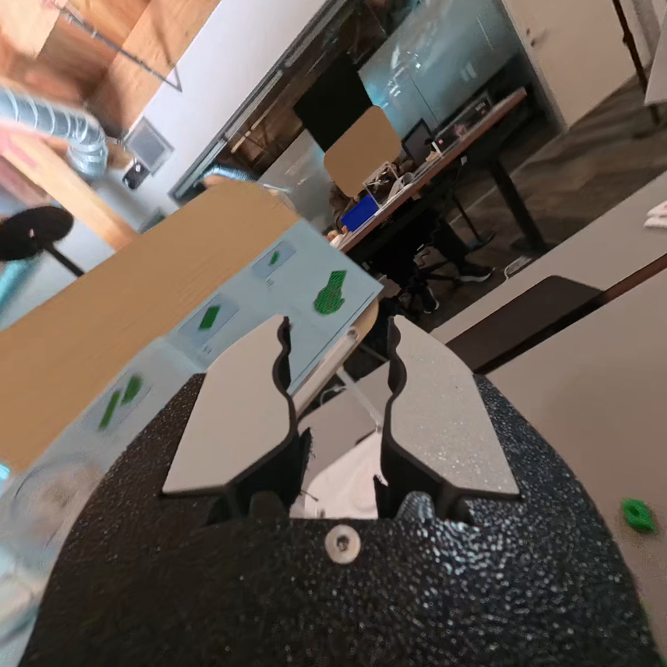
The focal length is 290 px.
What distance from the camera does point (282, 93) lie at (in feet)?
10.564

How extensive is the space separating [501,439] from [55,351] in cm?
33.1

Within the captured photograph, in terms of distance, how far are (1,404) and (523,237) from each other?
8.131 feet

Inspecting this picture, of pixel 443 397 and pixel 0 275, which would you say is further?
pixel 0 275

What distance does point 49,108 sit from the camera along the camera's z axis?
2014 mm

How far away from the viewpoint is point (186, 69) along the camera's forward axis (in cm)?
305.2

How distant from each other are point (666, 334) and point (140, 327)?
0.473 m

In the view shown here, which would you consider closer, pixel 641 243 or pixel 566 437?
pixel 566 437

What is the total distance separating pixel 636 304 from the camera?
0.299m

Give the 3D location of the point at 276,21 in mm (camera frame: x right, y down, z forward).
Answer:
(-536, -2962, 2896)

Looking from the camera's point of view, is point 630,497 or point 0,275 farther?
point 0,275

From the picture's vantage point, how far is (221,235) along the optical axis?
317 millimetres

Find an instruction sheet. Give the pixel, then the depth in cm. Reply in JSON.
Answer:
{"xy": [292, 292], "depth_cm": 31.5}

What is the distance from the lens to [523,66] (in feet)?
9.843

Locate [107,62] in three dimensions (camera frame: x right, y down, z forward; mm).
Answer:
(-2180, -2610, 2957)

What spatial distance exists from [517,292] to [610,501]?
32.2cm

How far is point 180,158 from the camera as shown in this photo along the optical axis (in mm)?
3373

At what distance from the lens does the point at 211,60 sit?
3.022 m
